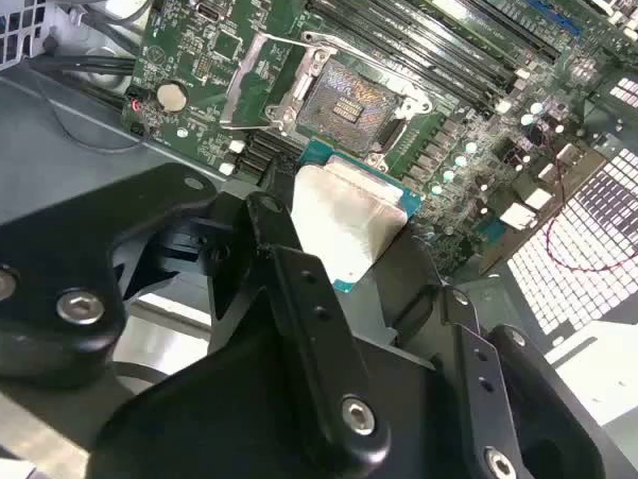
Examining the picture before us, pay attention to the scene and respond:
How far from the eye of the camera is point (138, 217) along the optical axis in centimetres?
8.2

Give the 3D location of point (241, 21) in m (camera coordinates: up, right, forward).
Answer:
(0.140, -0.050, 0.266)

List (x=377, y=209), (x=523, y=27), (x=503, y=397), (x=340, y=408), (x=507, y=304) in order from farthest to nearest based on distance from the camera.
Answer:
(x=507, y=304)
(x=523, y=27)
(x=377, y=209)
(x=503, y=397)
(x=340, y=408)

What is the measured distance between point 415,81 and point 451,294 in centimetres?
20.8

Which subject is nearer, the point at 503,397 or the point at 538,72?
the point at 503,397

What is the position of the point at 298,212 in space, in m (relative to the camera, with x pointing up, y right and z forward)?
(0.009, -0.007, 0.149)

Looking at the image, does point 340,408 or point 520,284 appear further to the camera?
point 520,284

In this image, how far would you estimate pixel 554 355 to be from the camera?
248 mm

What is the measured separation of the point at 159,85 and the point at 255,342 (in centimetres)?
26.5

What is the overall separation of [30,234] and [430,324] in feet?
0.295

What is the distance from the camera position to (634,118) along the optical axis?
25.6cm

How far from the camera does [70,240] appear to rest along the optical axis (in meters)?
0.070

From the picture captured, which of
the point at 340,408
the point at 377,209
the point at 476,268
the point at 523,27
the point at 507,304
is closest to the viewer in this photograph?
the point at 340,408

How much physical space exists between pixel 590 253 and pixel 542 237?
4.4cm

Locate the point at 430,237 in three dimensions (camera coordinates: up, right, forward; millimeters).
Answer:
(2, 94, 356)

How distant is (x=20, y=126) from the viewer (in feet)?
0.840

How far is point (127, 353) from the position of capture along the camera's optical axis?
381mm

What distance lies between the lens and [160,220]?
8.7 cm

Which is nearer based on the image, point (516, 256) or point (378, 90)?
point (378, 90)

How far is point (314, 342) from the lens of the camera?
0.232ft

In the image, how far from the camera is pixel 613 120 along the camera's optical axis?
28.2 centimetres

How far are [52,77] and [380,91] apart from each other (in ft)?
0.784

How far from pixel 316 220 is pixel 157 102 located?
206 mm
